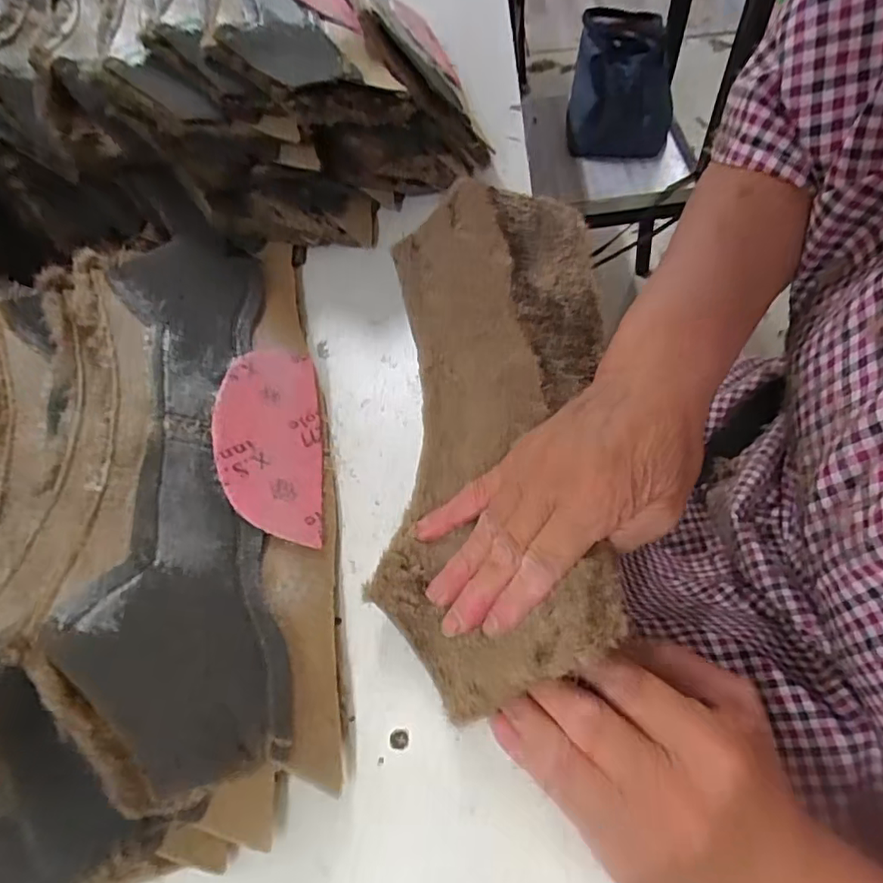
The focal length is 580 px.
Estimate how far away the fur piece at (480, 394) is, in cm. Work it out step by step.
Endpoints: (456, 183), (500, 708)
Physical span ≈ 29.2 cm
Span in pixels = √((500 − 456)² + (708 − 183)²) = 527 px
Depth = focal length × physical span ÷ span in pixels = 580 × 29.2 ÷ 527 = 32.1 cm
